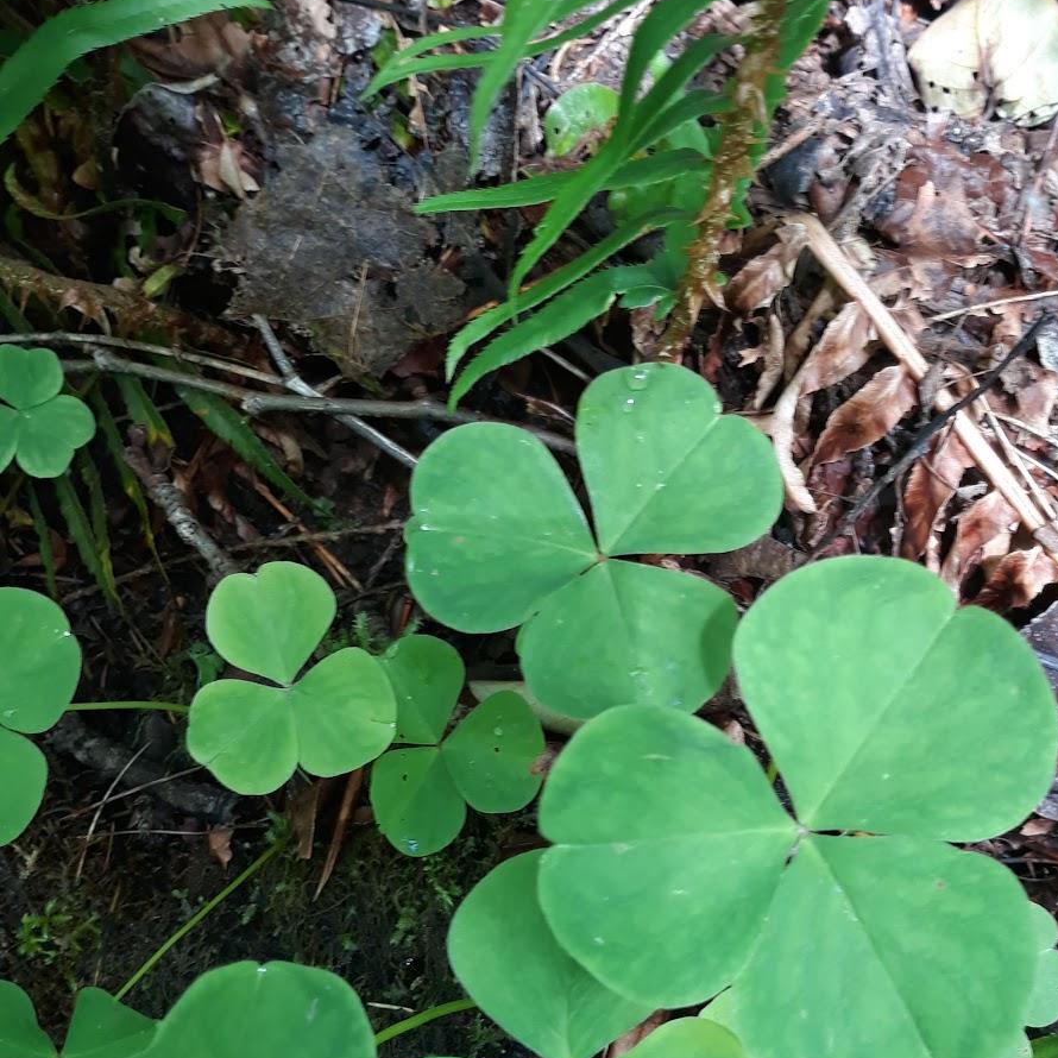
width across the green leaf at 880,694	3.4 centimeters
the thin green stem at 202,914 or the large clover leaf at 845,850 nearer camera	The large clover leaf
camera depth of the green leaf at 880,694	13.4 centimeters
